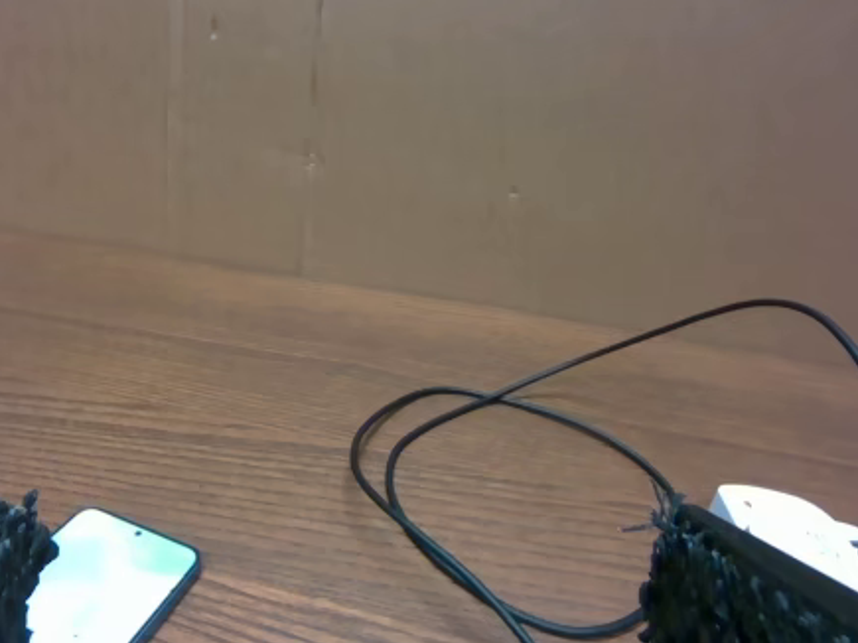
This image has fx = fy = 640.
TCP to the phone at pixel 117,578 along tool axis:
142 millimeters
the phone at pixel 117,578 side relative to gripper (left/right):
left
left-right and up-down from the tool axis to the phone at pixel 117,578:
left: 109 millimeters; down: 168 millimeters
